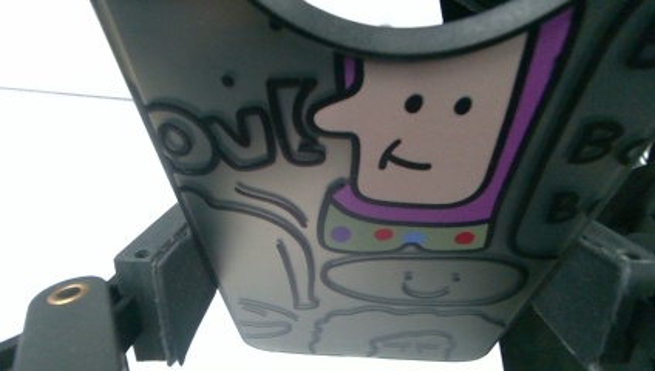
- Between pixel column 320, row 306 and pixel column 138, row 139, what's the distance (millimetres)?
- 214 mm
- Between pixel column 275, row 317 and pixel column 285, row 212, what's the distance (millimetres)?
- 43 mm
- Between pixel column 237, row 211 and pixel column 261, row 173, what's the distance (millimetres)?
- 11 mm
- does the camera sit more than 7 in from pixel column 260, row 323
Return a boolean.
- false
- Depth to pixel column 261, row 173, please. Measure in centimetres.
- 5.3 cm
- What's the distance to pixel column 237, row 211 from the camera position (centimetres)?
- 6.0 cm
